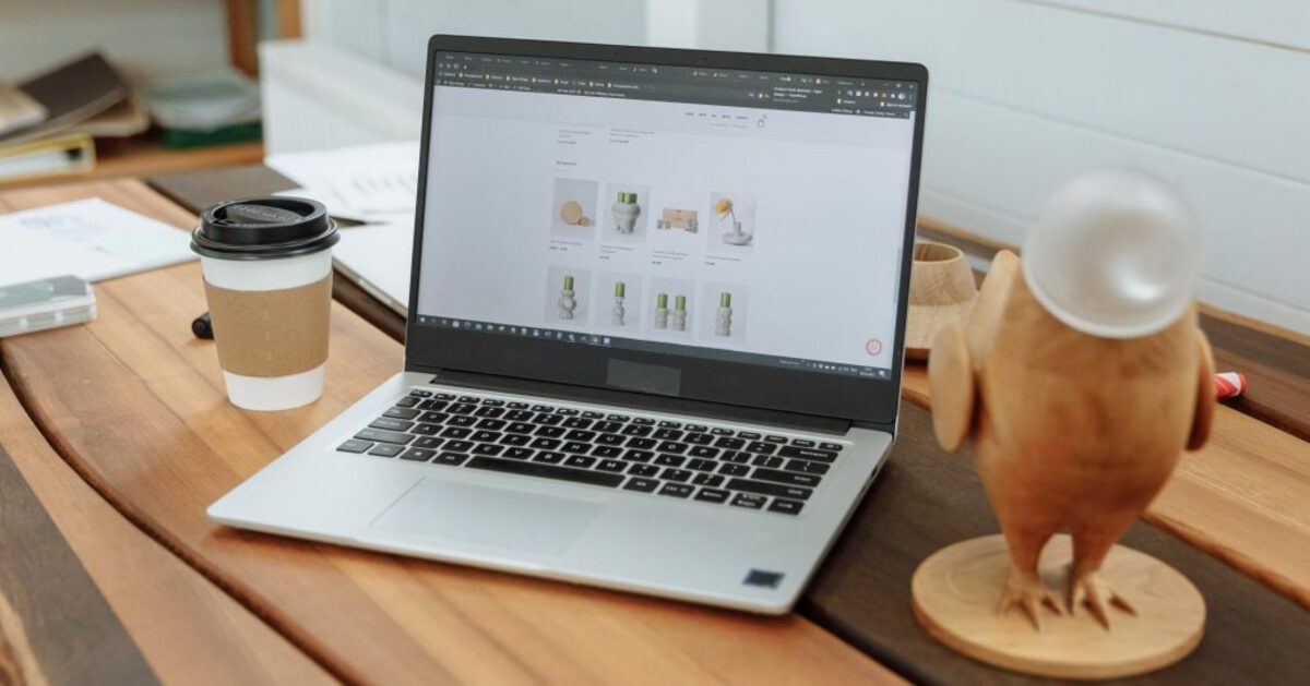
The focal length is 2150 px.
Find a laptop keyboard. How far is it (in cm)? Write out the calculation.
Position in the image: (600, 449)
Endpoints: (345, 442), (824, 472)
Apparent span = sqrt((824 - 345)^2 + (472 - 442)^2) = 480 px
Real span ≈ 27.3 cm
Depth = focal length * real span / apparent span = 2150 * 27.3 / 480 = 122.3 cm
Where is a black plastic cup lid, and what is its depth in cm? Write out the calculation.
Position in the image: (263, 229)
Endpoints: (191, 233), (335, 226)
Apparent span = sqrt((335 - 191)^2 + (233 - 226)^2) = 144 px
Real span ≈ 8.7 cm
Depth = focal length * real span / apparent span = 2150 * 8.7 / 144 = 129.9 cm
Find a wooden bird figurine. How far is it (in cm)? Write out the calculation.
Position in the image: (1068, 426)
Endpoints: (1026, 249), (1107, 628)
Apparent span = sqrt((1107 - 1026)^2 + (628 - 249)^2) = 388 px
Real span ≈ 18.4 cm
Depth = focal length * real span / apparent span = 2150 * 18.4 / 388 = 102.0 cm
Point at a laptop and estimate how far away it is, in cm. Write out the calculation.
Position in the image: (633, 324)
Endpoints: (371, 549), (921, 67)
Apparent span = sqrt((921 - 371)^2 + (549 - 67)^2) = 731 px
Real span ≈ 43.0 cm
Depth = focal length * real span / apparent span = 2150 * 43.0 / 731 = 126.5 cm
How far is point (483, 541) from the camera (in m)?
1.127
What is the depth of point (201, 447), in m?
1.270
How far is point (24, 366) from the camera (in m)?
1.403
